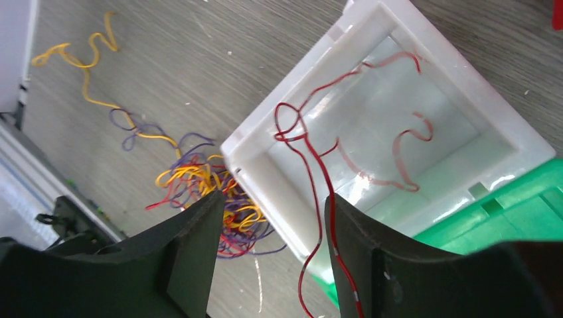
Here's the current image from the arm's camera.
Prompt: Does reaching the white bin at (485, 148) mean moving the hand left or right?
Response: Right.

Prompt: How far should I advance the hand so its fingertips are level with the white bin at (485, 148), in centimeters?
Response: About 2.4 centimeters.

